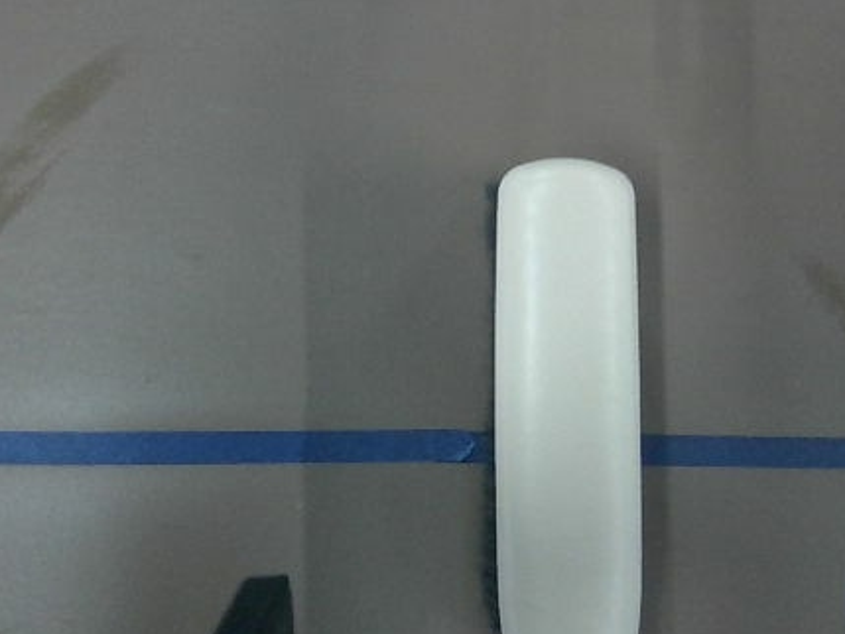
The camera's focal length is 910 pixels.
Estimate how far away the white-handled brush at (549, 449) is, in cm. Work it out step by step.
Physical size ~ 3.8 cm
Edge pixels: (495, 450), (639, 448)
Size in pixels = sqrt((639 - 495)**2 + (450 - 448)**2) = 144 px
Depth = focal length * physical size / size in pixels = 910 * 3.8 / 144 = 24.0 cm
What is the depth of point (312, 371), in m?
0.287
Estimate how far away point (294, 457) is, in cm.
28.3
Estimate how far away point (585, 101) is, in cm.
30.5
